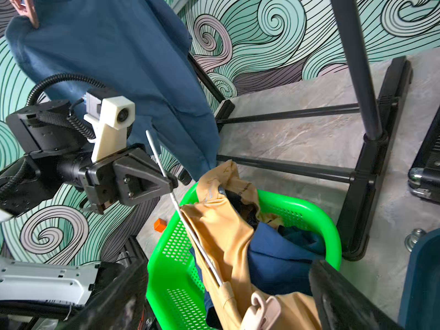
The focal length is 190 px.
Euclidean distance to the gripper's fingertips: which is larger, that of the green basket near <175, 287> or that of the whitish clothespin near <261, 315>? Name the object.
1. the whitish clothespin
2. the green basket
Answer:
2.
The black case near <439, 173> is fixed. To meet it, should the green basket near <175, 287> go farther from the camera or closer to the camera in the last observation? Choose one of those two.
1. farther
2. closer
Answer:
2.
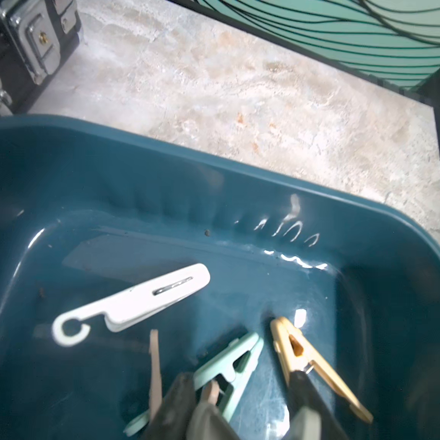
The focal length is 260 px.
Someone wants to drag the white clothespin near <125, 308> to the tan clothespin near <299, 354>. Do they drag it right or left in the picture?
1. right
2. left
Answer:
1.
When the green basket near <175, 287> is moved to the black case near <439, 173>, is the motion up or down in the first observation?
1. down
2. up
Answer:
2.
